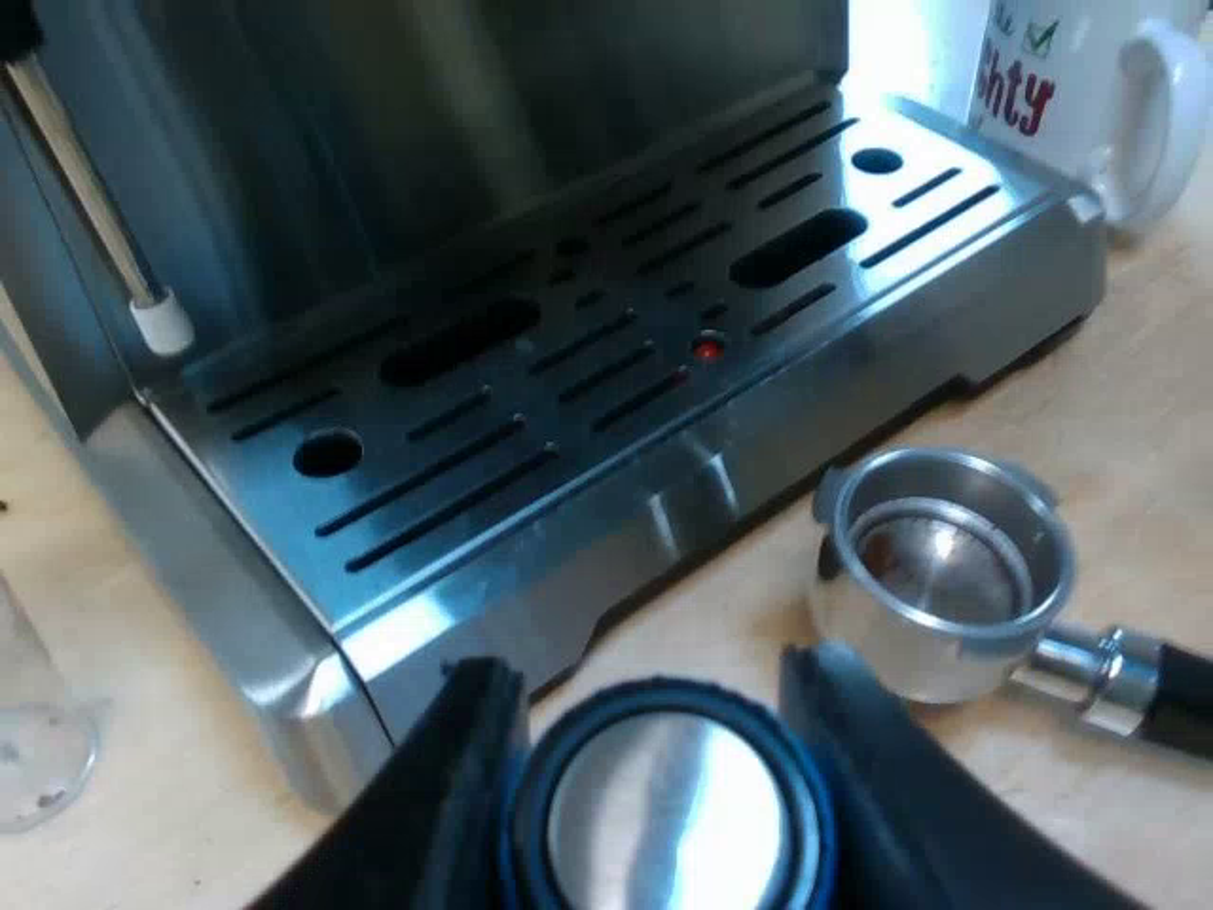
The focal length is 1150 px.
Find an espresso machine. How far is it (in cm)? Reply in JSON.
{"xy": [626, 361], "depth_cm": 34.5}
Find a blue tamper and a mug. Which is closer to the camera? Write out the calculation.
Blue tamper: at (673, 806), depth ≈ 8.8 cm
Mug: at (1090, 95), depth ≈ 44.2 cm
Depths: 8.8 < 44.2
Closer to the camera: blue tamper
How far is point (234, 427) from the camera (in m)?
0.33
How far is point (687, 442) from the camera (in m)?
0.32
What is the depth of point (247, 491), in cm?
31.1
